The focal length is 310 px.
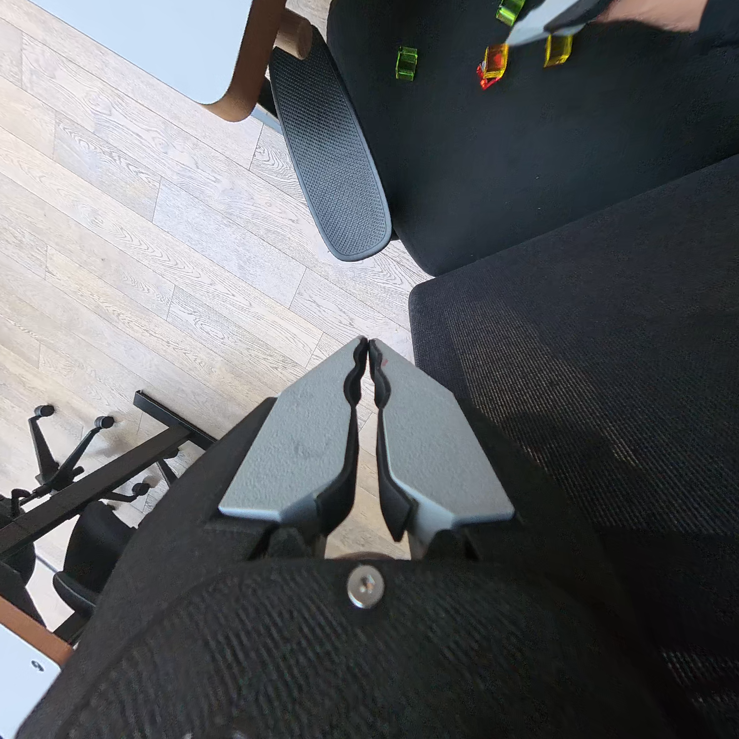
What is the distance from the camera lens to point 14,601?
2.337 feet

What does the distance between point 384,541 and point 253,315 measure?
108.8 cm

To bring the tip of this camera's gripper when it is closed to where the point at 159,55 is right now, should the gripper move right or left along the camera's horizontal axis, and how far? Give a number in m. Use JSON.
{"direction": "left", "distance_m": 0.156}

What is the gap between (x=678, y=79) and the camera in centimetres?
38.2

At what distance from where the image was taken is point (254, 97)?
0.808ft

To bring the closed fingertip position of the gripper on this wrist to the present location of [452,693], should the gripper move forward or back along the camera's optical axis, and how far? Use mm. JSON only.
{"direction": "back", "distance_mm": 113}

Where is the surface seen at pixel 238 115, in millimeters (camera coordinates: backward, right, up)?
(-252, -107, 207)

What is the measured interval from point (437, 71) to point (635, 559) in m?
0.58

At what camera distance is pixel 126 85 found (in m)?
1.00

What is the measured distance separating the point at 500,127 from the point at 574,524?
21.89 inches

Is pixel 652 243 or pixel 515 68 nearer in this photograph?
pixel 652 243

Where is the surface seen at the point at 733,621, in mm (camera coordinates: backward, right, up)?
(-94, 111, -77)

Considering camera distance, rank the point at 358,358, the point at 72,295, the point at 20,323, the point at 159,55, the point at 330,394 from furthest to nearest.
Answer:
the point at 20,323 > the point at 72,295 > the point at 159,55 > the point at 358,358 > the point at 330,394

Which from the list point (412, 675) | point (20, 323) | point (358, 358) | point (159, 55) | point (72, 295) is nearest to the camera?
point (412, 675)

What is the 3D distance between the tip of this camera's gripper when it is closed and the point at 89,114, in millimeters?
1577

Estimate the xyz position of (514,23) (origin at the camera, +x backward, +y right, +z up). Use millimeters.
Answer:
(-399, 187, 445)

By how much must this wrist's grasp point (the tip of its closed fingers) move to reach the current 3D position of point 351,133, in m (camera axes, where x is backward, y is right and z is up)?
(-0.199, -0.020, 0.252)

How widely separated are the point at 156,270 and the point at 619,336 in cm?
145.3

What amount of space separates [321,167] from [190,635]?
43.0 centimetres

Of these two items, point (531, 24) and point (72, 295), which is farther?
point (72, 295)

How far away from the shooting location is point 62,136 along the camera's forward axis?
1.11 m

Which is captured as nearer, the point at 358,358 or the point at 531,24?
the point at 358,358

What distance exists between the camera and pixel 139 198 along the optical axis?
1119 mm

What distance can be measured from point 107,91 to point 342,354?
60.83 inches

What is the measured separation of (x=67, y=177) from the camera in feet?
3.82

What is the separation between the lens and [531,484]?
7.0cm

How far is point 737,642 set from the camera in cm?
9.1
